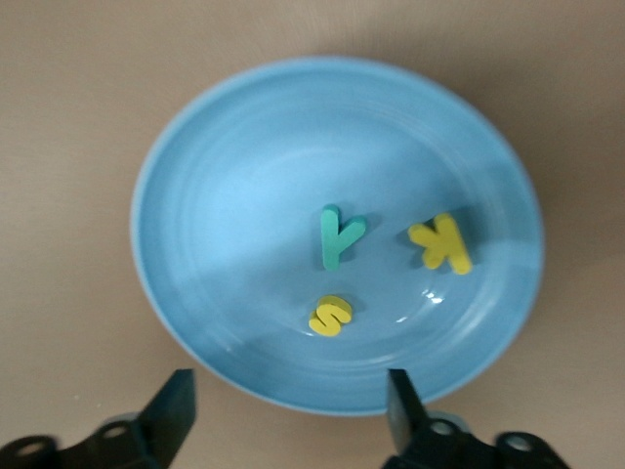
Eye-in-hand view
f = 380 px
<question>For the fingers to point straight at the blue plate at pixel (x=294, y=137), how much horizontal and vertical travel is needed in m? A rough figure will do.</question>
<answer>Right by 0.00 m, up by 0.11 m.</answer>
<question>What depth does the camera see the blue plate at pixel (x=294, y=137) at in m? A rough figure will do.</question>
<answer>0.18 m.</answer>
